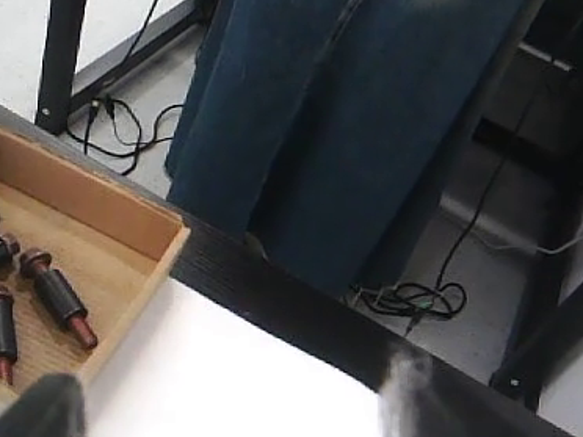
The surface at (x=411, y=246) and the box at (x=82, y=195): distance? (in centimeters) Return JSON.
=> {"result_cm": 89.9}
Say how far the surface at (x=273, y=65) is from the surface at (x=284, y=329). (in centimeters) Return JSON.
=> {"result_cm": 61.6}
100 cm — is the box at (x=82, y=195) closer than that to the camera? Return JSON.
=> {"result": true}
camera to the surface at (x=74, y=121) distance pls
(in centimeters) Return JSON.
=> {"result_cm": 165.2}
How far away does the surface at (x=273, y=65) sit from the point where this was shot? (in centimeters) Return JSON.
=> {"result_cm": 104.8}
